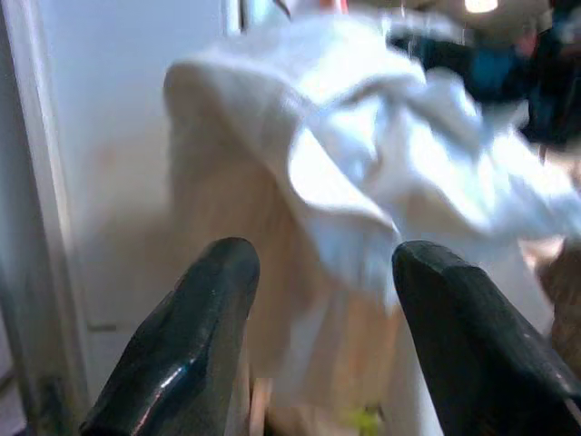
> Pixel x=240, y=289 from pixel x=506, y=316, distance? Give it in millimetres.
51
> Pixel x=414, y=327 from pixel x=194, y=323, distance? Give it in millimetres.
54
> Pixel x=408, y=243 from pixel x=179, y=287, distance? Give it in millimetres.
58
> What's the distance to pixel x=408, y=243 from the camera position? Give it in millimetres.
96
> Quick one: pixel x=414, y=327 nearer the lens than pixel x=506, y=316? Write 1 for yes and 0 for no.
0
